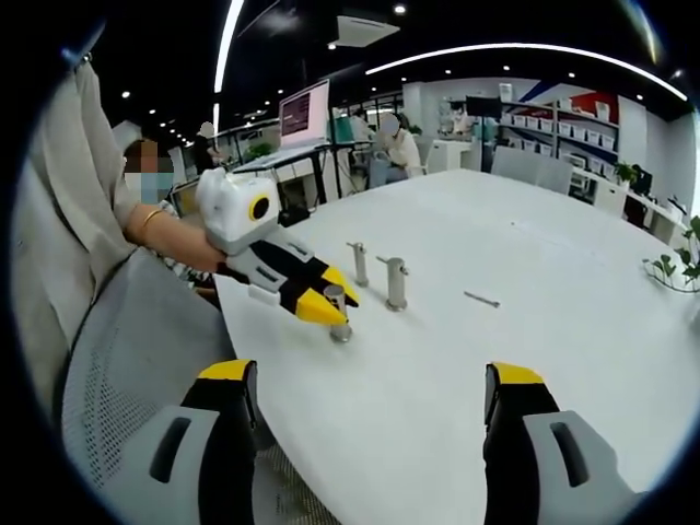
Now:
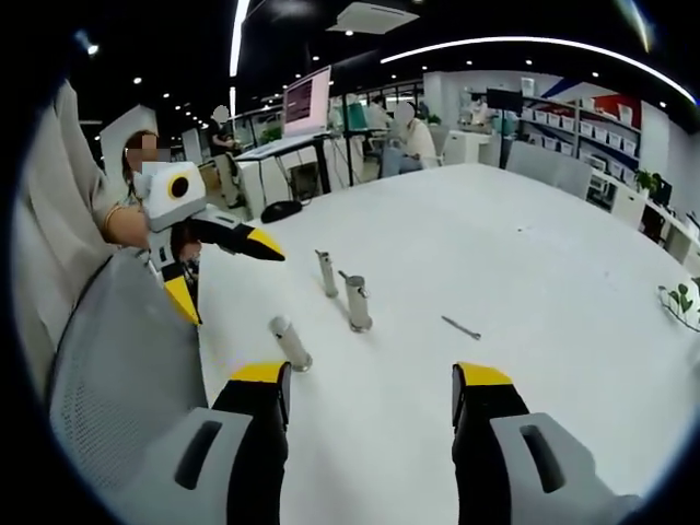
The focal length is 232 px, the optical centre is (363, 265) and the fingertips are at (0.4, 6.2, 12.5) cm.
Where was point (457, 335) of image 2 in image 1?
[479, 306]
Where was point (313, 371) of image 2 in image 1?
[353, 343]
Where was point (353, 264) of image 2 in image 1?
[384, 254]
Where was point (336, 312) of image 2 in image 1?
[370, 296]
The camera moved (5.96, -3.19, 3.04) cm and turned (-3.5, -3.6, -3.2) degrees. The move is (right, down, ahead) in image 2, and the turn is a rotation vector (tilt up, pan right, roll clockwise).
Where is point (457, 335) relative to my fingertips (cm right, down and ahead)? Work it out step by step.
In image 1: (479, 306)
Lens distortion: too large to triangulate
Estimated depth ~ 22.9 cm
Right of the camera ~ 10.2 cm
Down from the camera ~ 7.6 cm
From the fingertips = (right, down, depth) - fingertips = (10.2, 7.6, 22.9) - (0.4, 6.2, 12.5) = (9.8, 1.4, 10.4) cm
Between the fingers? no
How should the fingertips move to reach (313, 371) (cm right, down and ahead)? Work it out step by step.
In image 1: (353, 343)
Lens distortion: too large to triangulate
Estimated depth ~ 21.1 cm
Right of the camera ~ -5.0 cm
Down from the camera ~ 10.6 cm
From the fingertips = (right, down, depth) - fingertips = (-5.0, 10.6, 21.1) - (0.4, 6.2, 12.5) = (-5.4, 4.4, 8.6) cm
Between the fingers? no
